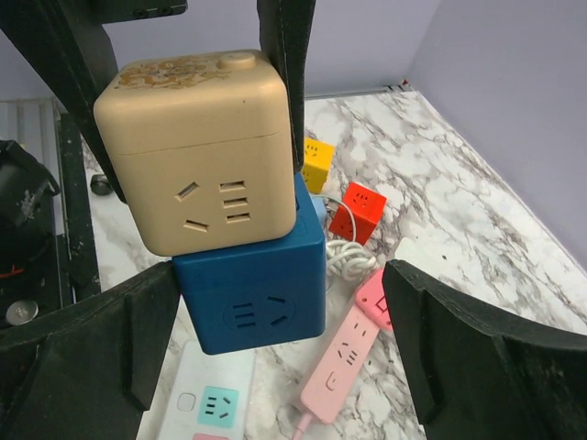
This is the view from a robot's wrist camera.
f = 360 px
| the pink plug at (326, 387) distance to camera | 14.5 inches. |
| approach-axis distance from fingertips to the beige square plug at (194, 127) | 0.3 inches. |
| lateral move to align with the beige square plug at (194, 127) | Left: 0.9 inches. |
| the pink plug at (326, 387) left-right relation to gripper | Right. |
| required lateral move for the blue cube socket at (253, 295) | Left. |
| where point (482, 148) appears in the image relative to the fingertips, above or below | Above. |
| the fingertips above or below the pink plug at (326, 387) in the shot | Above. |
